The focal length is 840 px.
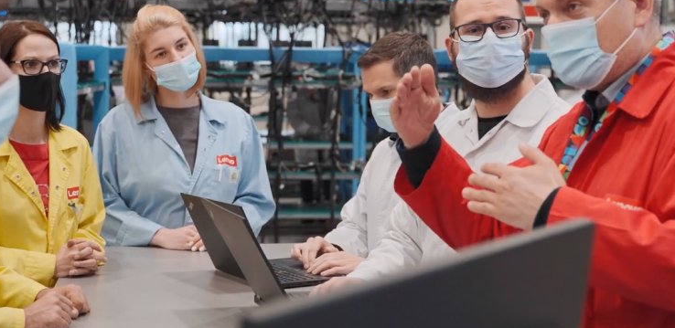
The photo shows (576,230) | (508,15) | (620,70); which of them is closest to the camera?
(576,230)

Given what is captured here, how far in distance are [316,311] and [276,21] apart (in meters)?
5.53

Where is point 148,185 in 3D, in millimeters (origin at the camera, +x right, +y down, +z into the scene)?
(-634, 74, 2786)

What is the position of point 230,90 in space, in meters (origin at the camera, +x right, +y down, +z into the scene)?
(-0.74, -0.51, 5.82)

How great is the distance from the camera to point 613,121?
1435 mm

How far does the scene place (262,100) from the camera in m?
7.92

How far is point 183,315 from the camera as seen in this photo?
1921 millimetres

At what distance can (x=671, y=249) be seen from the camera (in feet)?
3.85

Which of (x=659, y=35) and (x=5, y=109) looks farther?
(x=659, y=35)

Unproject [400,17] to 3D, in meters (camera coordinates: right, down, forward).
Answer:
(0.47, -1.11, 6.39)

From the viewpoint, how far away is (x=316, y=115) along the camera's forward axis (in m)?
6.32

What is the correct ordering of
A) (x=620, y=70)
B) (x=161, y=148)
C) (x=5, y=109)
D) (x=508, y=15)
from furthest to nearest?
(x=161, y=148) > (x=508, y=15) > (x=620, y=70) > (x=5, y=109)

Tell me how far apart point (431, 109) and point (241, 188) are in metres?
1.61

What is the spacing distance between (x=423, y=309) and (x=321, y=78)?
5.10 metres

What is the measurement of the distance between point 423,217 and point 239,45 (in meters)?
5.57

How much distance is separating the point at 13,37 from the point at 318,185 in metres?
3.96

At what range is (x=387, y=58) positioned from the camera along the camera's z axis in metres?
2.42

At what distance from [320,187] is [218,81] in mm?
1095

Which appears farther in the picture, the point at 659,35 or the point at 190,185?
the point at 190,185

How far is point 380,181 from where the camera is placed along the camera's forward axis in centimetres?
244

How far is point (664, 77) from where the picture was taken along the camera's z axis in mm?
1381

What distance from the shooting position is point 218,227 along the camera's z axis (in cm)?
207
